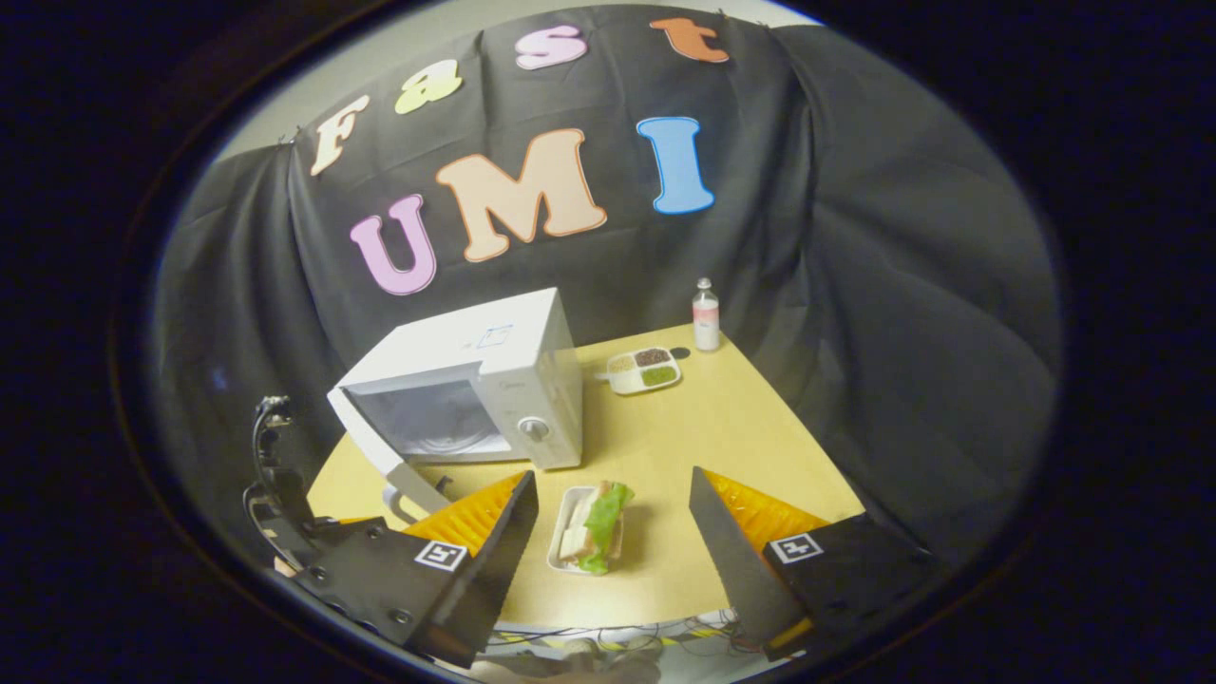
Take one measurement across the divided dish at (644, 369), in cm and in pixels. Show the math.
Physical size ~ 16.5 cm
Opposite edges: (605, 379), (677, 363)
Size in pixels = sqrt((677 - 605)**2 + (379 - 363)**2) = 74 px
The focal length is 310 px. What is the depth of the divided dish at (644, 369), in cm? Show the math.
Depth = focal length * physical size / size in pixels = 310 * 16.5 / 74 = 69.1 cm
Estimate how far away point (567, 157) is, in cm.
57.9
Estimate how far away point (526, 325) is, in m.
0.464
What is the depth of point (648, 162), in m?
0.601
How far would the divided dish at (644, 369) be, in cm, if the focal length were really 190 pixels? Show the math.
Depth = focal length * physical size / size in pixels = 190 * 16.5 / 74 = 42.4 cm
